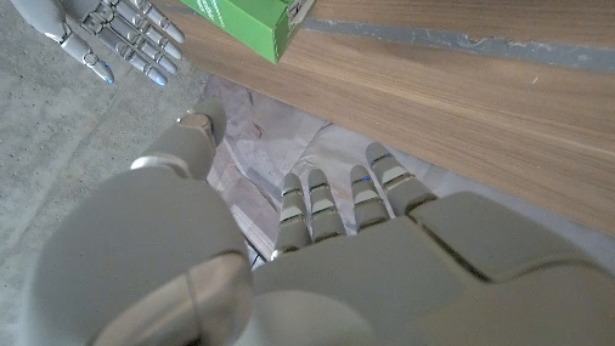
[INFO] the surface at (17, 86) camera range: 607 millimeters
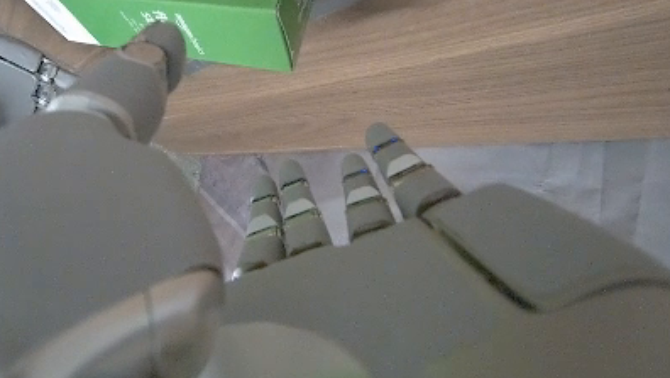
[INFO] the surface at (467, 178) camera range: 472 millimeters
